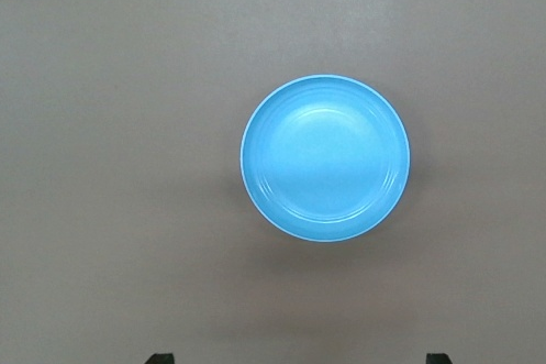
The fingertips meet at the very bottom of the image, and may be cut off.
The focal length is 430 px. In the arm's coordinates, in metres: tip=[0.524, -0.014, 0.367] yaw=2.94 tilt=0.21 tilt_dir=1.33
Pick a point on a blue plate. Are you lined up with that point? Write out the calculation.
Blue plate: pixel (326, 155)
Spot straight below the gripper: (321, 164)
Gap right in the picture ≈ 0.006 m
Gap up in the picture ≈ 0.010 m
Picture right, in the arm's axes = (cos(yaw), sin(yaw)) = (cos(2.94), sin(2.94)) = (-0.980, 0.200)
Picture up, in the arm's axes = (-sin(yaw), cos(yaw)) = (-0.200, -0.980)
Move = gap right × picture right + gap up × picture up = 0.006 × (-0.980, 0.200) + 0.010 × (-0.200, -0.980) = (-0.008, -0.009) m
New position = tip + move = (0.524, -0.014) + (-0.008, -0.009) = (0.516, -0.023) m
Distance to move = √((-0.008)² + (-0.009)²) = 0.012 m
Lined up (within 0.02 m)? 0.012 < 0.02, so yes
